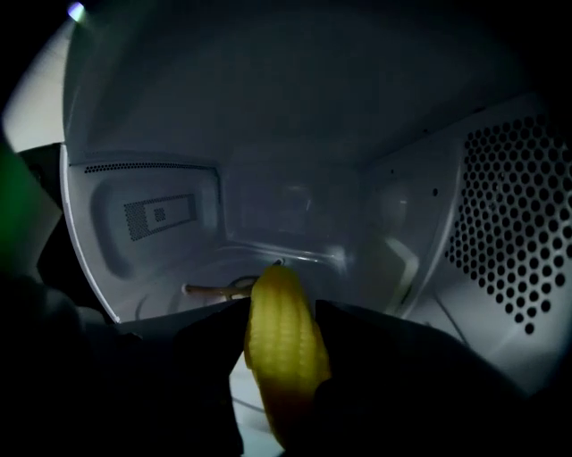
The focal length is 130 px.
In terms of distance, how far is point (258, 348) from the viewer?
2.63 inches

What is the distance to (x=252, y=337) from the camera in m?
0.073

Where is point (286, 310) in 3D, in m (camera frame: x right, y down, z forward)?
(0.000, 0.055, 0.087)

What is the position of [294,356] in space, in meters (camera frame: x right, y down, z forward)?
(0.005, 0.073, 0.061)

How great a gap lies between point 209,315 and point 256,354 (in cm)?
3.8

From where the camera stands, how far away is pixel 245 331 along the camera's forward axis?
0.079 metres

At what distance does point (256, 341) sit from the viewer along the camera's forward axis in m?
0.071

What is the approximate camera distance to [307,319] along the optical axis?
0.275 feet

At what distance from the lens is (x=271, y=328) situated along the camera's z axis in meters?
0.076

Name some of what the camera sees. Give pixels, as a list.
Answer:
- yellow corn (281, 353)

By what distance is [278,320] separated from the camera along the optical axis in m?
0.080

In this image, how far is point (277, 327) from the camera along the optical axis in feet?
0.249
